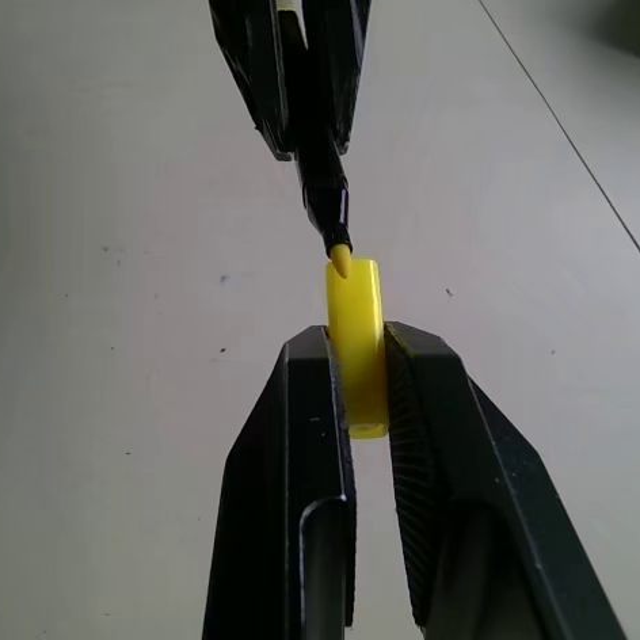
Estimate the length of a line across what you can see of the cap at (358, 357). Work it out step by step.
Physical size ≈ 3.2 cm
Opposite edges: (352, 259), (363, 438)
Size in the image = √((363 − 352)² + (438 − 259)²) = 179 px
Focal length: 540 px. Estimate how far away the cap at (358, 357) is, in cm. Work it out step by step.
Distance from the camera = focal length × physical size / size in the image = 540 × 3.2 / 179 = 9.7 cm
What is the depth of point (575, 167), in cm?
29.5
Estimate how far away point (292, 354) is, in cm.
8.1
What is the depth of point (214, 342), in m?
0.215
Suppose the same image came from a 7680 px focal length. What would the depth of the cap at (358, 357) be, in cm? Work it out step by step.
Distance from the camera = focal length × physical size / size in the image = 7680 × 3.2 / 179 = 137.3 cm
